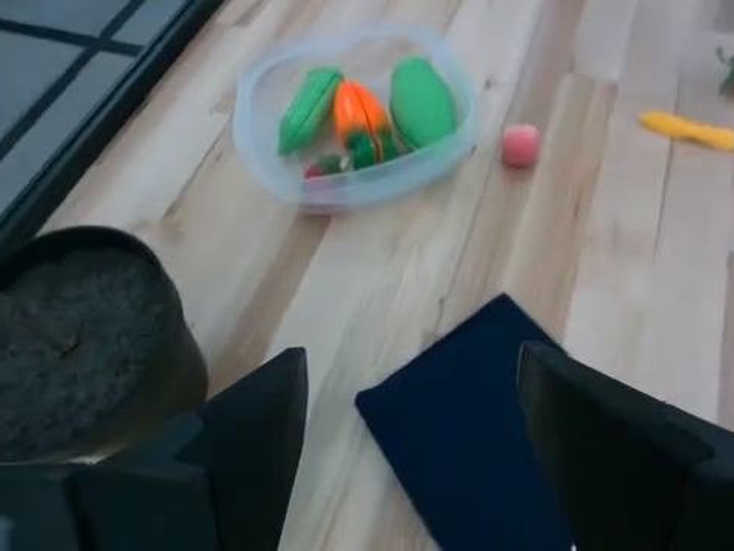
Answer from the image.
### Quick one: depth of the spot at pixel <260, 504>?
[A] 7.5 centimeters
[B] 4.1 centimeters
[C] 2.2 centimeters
[A] 7.5 centimeters

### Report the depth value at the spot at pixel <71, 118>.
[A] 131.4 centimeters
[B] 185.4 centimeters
[B] 185.4 centimeters

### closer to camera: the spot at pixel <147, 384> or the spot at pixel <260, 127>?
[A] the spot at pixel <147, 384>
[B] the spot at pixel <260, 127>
[A] the spot at pixel <147, 384>

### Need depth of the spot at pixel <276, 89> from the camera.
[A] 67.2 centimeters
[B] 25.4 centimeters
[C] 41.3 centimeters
[C] 41.3 centimeters

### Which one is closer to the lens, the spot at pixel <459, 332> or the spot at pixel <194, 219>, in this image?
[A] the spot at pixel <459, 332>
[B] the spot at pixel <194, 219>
[A] the spot at pixel <459, 332>

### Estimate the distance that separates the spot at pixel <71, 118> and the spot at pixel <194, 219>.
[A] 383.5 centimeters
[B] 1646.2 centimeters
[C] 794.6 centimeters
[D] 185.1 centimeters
[D] 185.1 centimeters

